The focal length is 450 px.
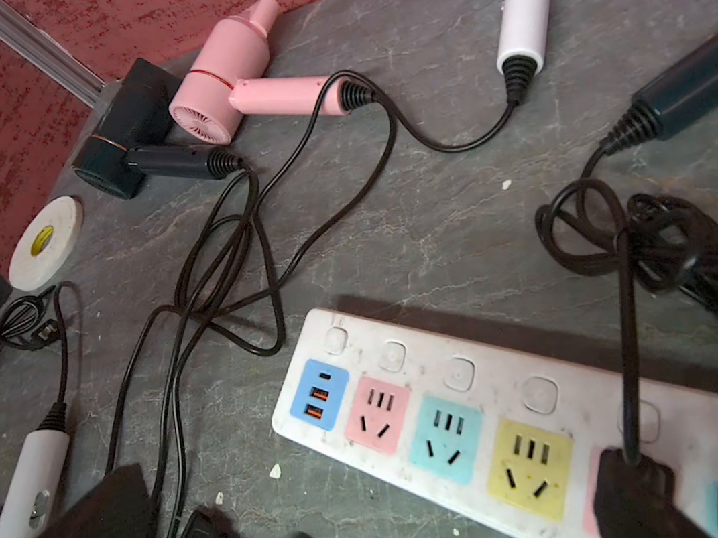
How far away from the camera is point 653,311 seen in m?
0.238

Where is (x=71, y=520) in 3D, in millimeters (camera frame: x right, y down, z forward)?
(-49, 40, 82)

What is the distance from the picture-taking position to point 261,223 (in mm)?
416

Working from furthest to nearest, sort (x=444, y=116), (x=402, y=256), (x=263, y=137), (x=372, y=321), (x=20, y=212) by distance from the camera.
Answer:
(x=20, y=212) → (x=263, y=137) → (x=444, y=116) → (x=402, y=256) → (x=372, y=321)

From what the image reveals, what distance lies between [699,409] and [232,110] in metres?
0.438

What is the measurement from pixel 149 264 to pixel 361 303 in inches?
10.42

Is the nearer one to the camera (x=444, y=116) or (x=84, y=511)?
(x=84, y=511)

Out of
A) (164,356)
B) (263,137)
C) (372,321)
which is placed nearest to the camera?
(372,321)

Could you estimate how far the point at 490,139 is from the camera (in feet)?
1.080

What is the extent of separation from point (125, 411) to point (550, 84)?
430mm

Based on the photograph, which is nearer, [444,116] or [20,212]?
[444,116]

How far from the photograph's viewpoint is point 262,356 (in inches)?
13.28

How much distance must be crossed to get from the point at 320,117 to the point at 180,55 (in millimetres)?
388

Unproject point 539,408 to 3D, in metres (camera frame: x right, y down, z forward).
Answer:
(0.088, 0.062, 0.220)

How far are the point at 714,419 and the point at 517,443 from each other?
81mm

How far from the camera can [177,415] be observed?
36.9 centimetres

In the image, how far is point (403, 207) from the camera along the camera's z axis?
34.5 centimetres

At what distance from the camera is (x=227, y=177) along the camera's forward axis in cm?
47.1

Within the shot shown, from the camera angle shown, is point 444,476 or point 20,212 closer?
point 444,476

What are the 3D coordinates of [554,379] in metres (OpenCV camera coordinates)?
(0.096, 0.050, 0.221)

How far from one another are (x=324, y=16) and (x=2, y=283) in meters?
0.399

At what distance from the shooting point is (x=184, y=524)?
33.4 centimetres

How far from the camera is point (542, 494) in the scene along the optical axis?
208 mm
